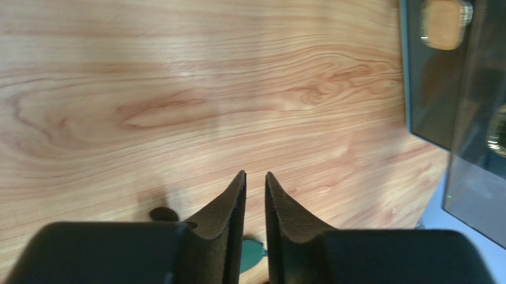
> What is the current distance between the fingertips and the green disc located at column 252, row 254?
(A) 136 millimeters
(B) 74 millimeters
A
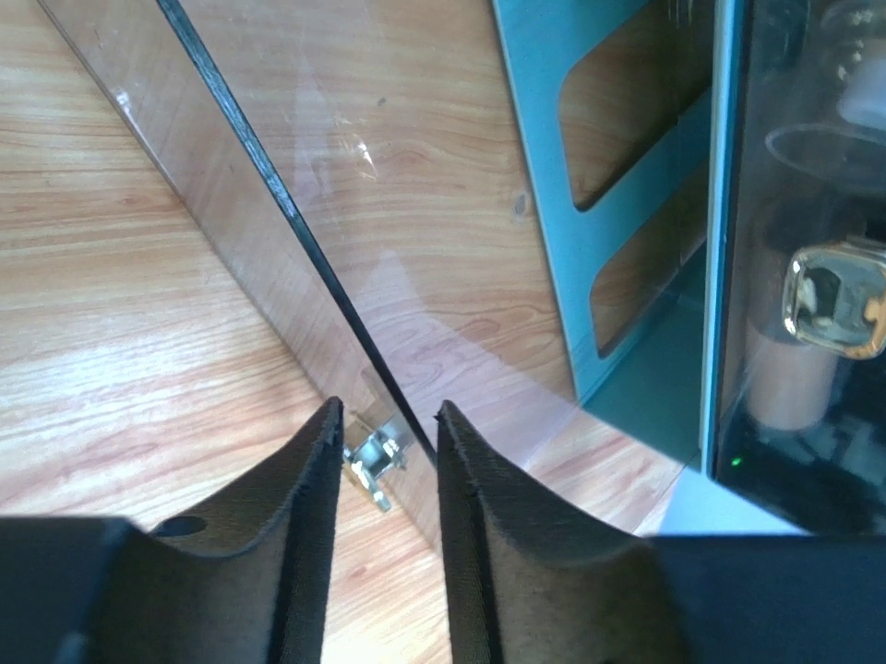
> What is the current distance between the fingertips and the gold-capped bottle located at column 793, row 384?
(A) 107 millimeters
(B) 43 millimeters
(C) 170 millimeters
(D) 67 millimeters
C
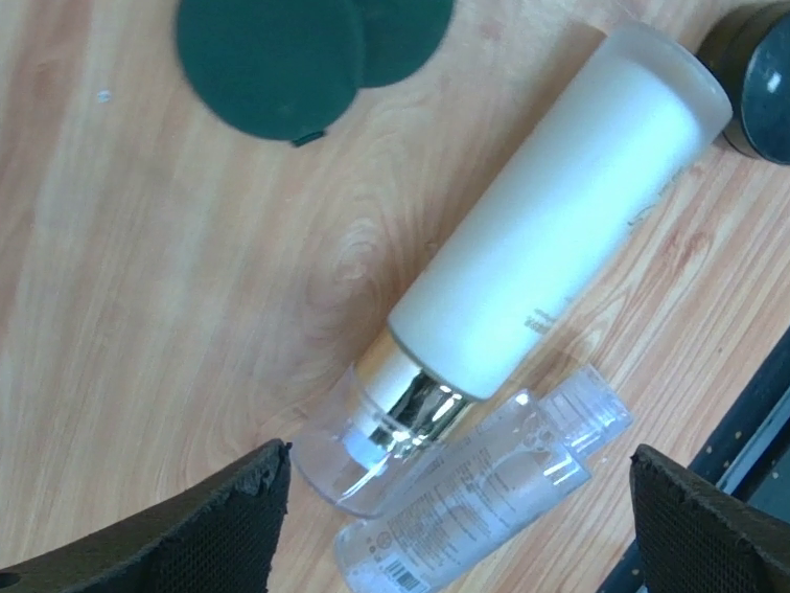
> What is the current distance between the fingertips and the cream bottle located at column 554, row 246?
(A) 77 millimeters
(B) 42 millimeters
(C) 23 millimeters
A
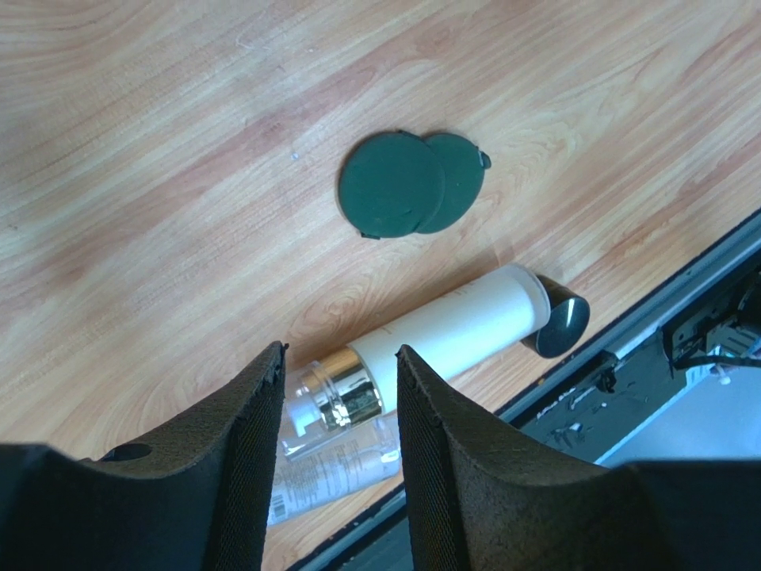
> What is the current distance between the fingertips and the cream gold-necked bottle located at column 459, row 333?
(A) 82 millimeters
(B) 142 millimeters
B
